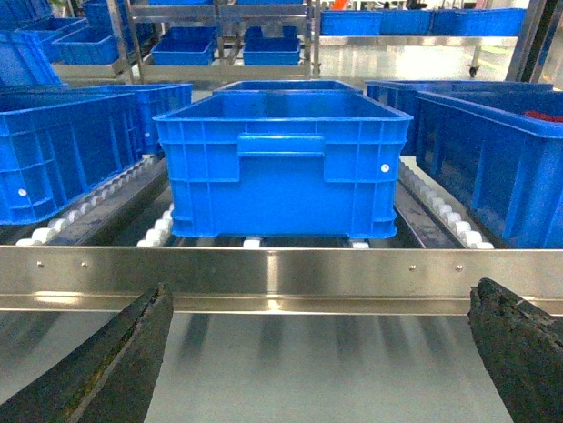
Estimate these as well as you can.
depth check: point [235, 369] vs the crate at [283, 159], which is farther Answer: Point [235, 369] is more distant.
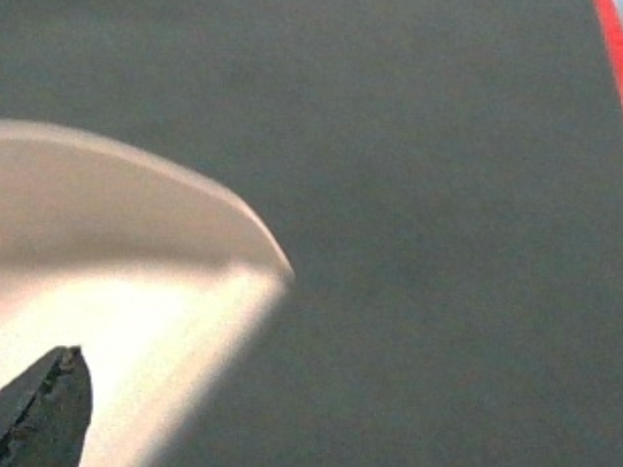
depth check: point [464, 130] vs point [55, 253], which is farther Answer: Point [464, 130] is more distant.
